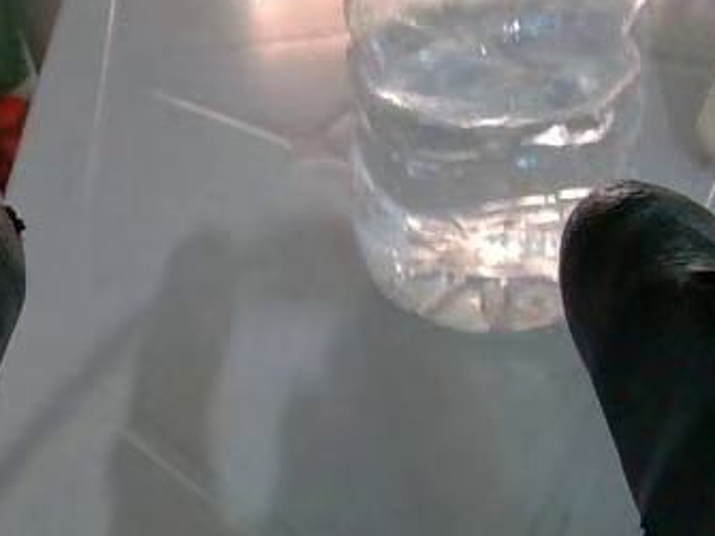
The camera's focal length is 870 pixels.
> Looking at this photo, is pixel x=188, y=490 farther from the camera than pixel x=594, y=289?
Yes.
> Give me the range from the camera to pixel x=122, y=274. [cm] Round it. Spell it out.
Twenty-two centimetres.
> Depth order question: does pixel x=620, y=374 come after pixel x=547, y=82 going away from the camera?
No.
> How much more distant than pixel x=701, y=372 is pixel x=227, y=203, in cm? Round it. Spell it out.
Sixteen centimetres.
